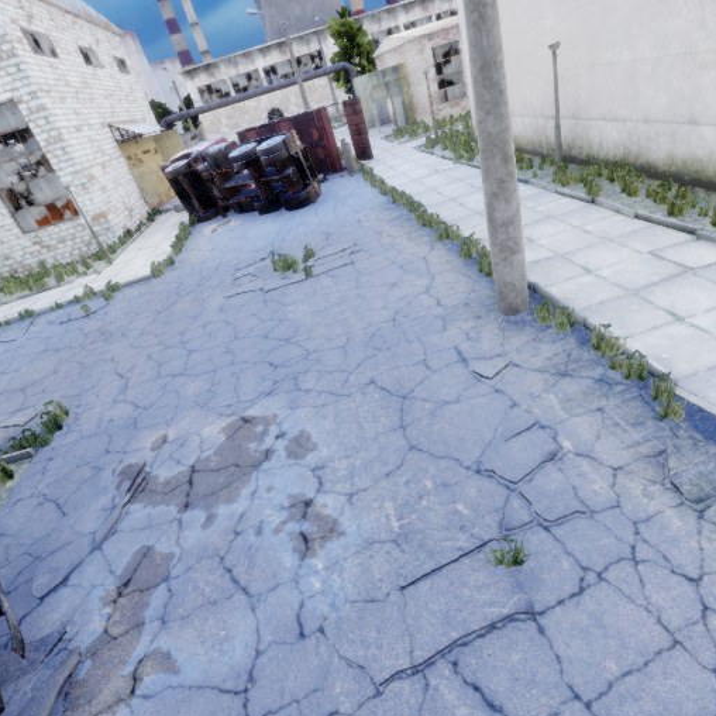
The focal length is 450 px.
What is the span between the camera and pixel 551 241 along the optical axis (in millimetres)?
9296

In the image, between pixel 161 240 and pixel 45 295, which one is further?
pixel 161 240

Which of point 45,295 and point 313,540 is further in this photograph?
point 45,295

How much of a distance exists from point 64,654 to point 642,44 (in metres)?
14.4

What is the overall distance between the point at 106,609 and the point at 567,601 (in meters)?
4.44

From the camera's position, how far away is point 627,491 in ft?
14.1

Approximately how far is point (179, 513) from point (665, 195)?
10690 mm

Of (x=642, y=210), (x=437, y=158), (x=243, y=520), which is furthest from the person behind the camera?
(x=437, y=158)

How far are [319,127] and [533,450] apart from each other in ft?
70.8

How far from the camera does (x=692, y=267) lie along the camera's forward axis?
700cm

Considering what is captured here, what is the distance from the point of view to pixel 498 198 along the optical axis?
6366 mm

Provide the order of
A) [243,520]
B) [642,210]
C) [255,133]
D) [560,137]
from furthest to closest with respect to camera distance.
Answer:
1. [255,133]
2. [560,137]
3. [642,210]
4. [243,520]

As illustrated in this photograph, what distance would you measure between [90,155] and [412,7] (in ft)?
160

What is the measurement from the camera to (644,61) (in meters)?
9.77

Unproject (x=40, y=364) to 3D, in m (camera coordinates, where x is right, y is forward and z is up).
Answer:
(-7.90, 11.24, -0.13)

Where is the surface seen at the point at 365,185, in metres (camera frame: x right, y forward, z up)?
(0.33, 18.84, 7.37)

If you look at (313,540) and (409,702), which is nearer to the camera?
(409,702)

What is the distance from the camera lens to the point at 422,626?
3.77 meters

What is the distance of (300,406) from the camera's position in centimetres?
681

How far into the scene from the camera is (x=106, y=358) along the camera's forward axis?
10.4 metres

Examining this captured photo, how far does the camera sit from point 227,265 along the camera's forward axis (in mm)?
14177

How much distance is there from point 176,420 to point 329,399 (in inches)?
103

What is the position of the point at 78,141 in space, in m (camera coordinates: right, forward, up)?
(-13.07, 20.64, 10.14)
